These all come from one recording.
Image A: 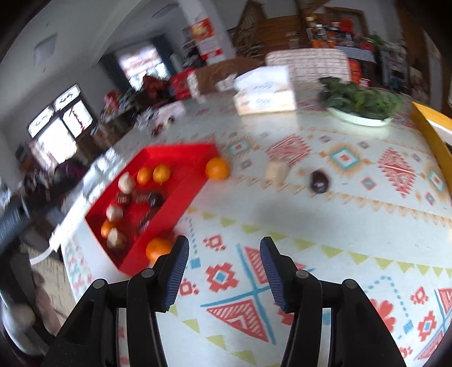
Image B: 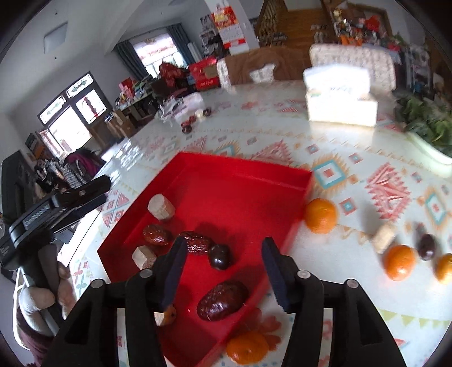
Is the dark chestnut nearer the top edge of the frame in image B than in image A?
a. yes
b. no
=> b
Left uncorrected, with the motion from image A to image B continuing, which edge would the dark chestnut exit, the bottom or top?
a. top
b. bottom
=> b
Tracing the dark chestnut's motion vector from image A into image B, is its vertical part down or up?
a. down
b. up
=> a
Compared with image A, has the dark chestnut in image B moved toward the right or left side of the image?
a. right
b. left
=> b
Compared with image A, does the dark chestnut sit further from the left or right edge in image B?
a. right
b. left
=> a
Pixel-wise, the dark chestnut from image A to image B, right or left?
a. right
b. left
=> b
